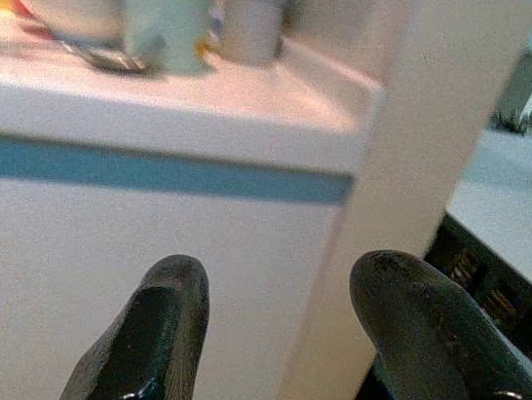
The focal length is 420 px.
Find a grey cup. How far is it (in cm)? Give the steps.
Location: (248, 28)
Opposite edges: (223, 24), (281, 34)
Apparent size = √((281 - 223)² + (34 - 24)²) = 59 px
Real size ≈ 7.9 cm
Distance = focal length · real size / apparent size = 420 · 7.9 / 59 = 56.2 cm
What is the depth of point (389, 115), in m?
0.324
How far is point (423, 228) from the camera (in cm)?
39.5
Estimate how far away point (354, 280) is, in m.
0.105
